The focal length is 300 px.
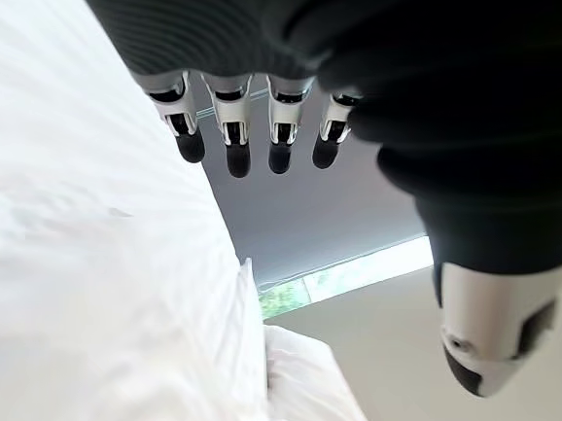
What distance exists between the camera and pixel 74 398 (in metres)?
0.17

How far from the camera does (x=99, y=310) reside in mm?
226

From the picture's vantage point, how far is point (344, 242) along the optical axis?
5.736 feet

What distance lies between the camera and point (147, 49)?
0.07 metres

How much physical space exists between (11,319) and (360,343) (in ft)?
3.51

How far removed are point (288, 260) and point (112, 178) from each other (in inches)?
60.15

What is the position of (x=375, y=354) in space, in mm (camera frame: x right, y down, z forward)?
(319, 486, 992)

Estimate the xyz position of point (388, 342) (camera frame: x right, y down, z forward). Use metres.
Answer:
(0.366, 0.453, 1.010)

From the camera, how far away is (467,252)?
63mm

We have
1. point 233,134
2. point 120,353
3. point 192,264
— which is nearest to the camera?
point 233,134

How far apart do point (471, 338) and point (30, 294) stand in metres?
0.22

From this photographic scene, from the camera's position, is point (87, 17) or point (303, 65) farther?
point (87, 17)

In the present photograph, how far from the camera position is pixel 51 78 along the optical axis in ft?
0.89

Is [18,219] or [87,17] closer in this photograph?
[18,219]

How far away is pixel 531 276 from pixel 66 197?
0.28m

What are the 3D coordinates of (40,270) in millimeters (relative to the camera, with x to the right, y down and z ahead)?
(-152, 38, 189)

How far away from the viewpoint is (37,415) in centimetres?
14.4

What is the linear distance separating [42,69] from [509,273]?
34.4cm

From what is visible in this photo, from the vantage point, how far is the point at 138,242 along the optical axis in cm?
33.2

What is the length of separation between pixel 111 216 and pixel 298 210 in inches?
57.17

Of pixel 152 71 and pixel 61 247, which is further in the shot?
pixel 61 247

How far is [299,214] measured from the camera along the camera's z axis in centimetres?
172.7

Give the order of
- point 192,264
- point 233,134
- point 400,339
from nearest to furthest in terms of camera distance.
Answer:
point 233,134 < point 192,264 < point 400,339
